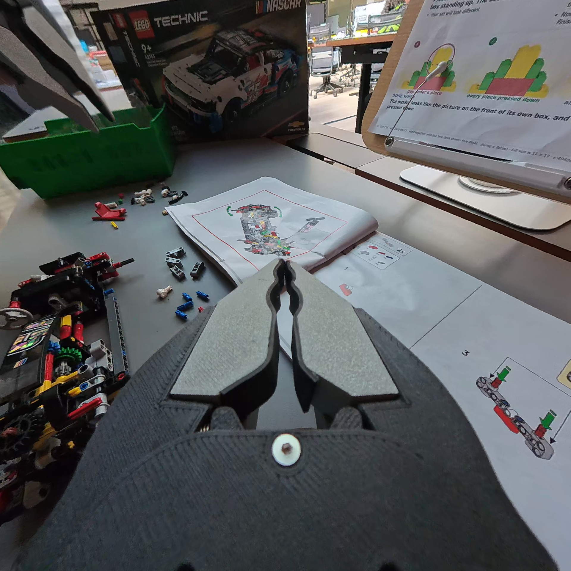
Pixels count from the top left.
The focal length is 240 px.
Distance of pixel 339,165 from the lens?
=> 19.2 inches
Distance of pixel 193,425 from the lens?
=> 2.3 inches
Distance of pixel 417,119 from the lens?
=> 12.1 inches
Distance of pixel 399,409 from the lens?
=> 2.4 inches
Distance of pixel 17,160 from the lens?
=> 17.1 inches
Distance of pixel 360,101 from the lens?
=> 82.0 inches
